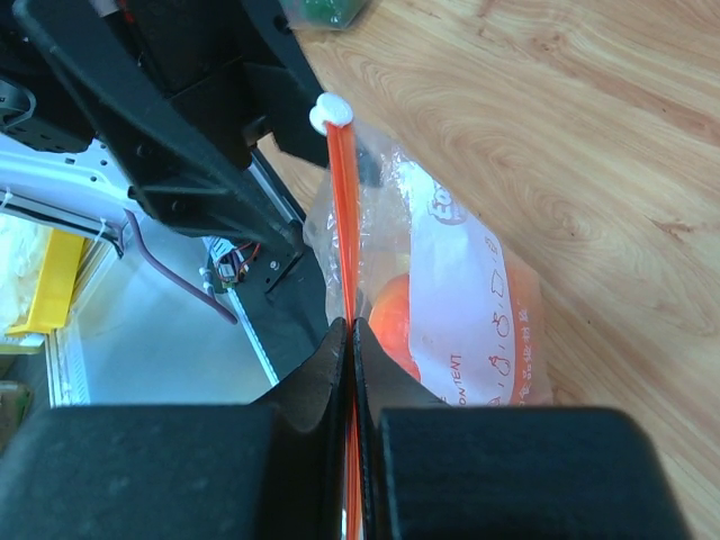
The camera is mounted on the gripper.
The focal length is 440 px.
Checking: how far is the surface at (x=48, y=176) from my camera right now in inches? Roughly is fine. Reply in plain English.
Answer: About 16 inches from the camera.
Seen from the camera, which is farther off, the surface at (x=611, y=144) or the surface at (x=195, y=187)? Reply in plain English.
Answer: The surface at (x=611, y=144).
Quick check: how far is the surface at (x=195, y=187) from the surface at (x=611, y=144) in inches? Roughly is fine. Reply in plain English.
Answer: They're about 12 inches apart.
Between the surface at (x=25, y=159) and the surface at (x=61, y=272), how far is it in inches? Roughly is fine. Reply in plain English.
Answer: Best guess: 20 inches.
